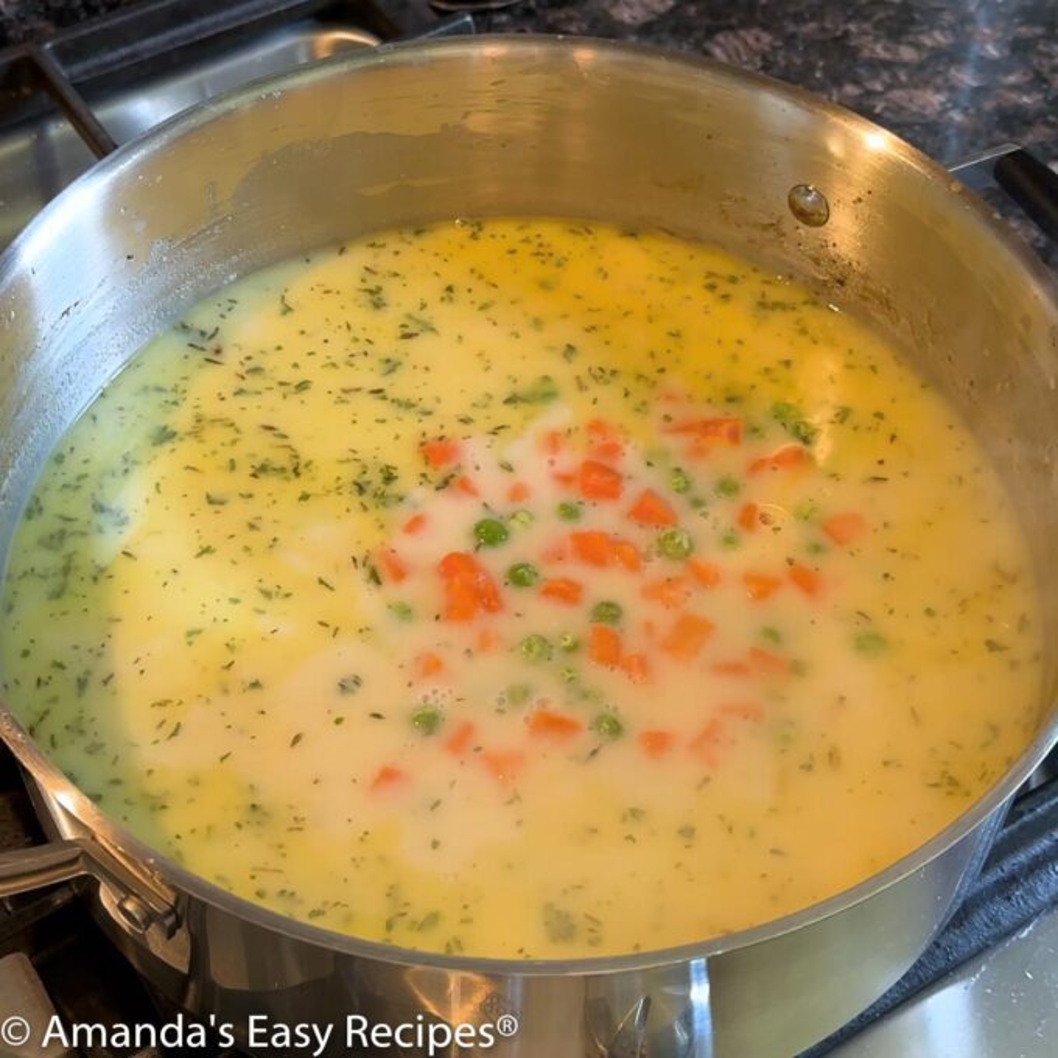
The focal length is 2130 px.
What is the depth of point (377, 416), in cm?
55.8
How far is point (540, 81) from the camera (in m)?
0.557
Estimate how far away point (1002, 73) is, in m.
0.645
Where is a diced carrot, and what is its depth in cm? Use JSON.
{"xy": [711, 431], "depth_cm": 55.7}
